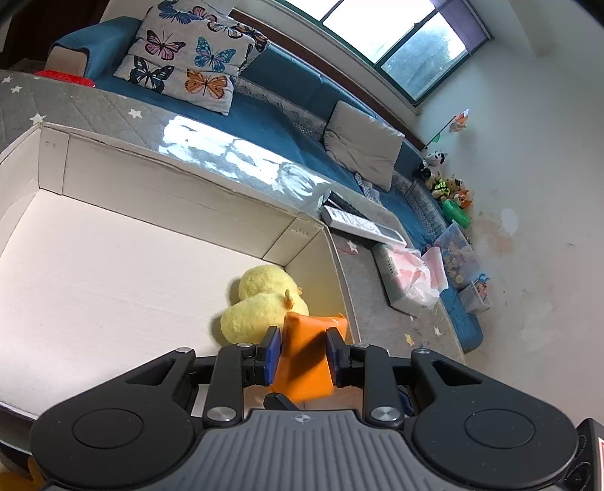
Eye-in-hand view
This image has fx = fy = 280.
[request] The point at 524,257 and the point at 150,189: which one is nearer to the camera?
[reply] The point at 150,189 is closer to the camera.
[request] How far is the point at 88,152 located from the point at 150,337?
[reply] About 15 cm.
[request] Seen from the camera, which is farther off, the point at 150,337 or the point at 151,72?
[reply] Farther: the point at 151,72
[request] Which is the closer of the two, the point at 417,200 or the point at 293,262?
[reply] The point at 293,262 is closer to the camera.
